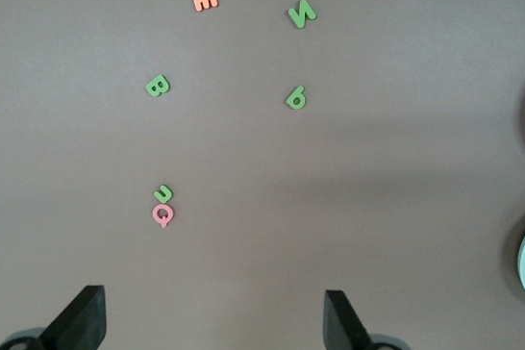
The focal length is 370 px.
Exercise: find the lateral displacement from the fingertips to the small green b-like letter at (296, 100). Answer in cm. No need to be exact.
right by 10
